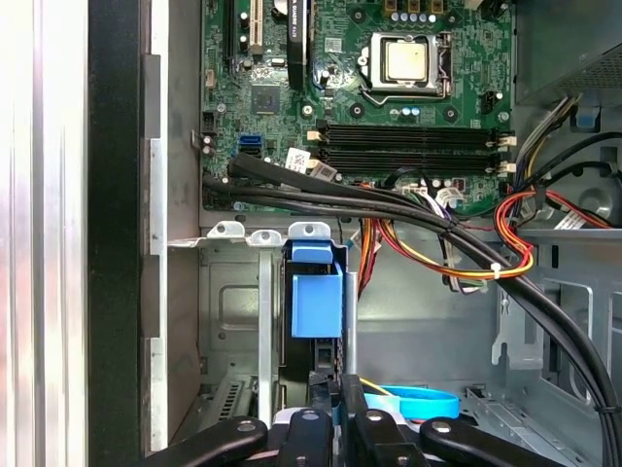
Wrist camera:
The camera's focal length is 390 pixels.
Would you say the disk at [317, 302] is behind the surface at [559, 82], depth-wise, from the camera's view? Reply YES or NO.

NO

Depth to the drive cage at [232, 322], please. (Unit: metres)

0.313 metres

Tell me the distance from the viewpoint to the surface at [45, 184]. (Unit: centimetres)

30.7 centimetres

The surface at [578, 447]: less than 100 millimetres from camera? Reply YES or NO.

NO

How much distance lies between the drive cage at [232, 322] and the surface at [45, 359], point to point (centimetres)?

15.5 centimetres

